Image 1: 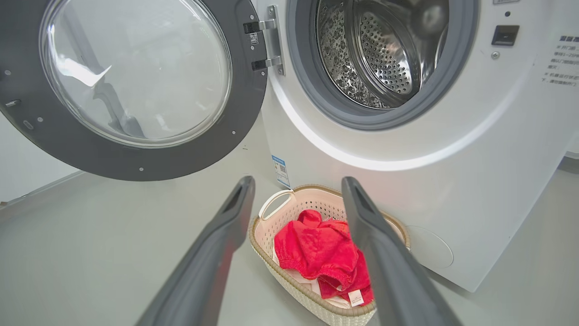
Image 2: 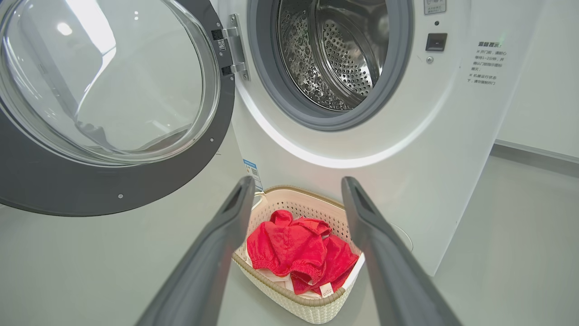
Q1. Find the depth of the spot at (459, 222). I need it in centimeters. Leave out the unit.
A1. 35.2

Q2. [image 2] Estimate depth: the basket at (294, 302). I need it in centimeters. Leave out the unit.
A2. 36.6

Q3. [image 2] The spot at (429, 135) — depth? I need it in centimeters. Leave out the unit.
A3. 31.3

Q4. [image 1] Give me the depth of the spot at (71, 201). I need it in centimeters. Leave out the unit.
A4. 88.2

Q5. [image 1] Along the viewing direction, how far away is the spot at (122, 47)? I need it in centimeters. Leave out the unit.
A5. 31.9

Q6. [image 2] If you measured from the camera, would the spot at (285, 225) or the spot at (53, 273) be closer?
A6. spot at (285, 225)

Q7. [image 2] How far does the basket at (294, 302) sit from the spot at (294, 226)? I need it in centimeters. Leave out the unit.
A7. 14.2

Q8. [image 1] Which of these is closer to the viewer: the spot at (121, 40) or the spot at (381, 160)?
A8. spot at (121, 40)

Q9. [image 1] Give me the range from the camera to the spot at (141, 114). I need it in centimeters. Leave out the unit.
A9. 35.9

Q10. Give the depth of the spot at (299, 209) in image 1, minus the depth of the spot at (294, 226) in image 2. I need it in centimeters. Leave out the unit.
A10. 10.5

